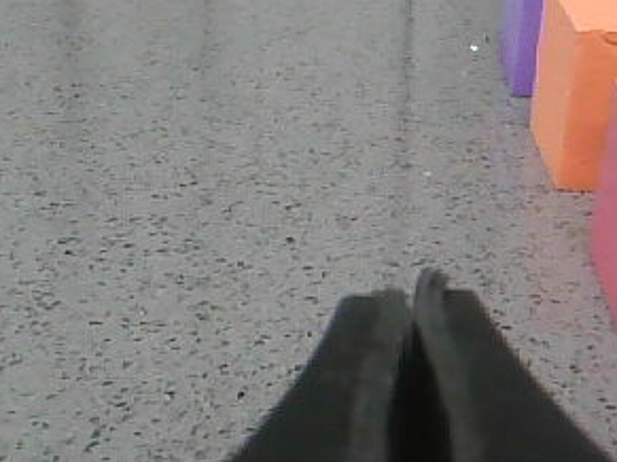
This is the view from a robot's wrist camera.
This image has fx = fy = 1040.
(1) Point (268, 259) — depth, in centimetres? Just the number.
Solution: 32.5
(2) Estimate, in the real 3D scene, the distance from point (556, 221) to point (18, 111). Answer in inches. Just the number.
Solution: 8.5
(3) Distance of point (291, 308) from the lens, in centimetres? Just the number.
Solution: 30.2
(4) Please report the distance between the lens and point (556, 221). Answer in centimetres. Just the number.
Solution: 35.4
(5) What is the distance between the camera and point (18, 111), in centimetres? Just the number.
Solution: 42.3
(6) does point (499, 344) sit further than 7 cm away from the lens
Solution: Yes
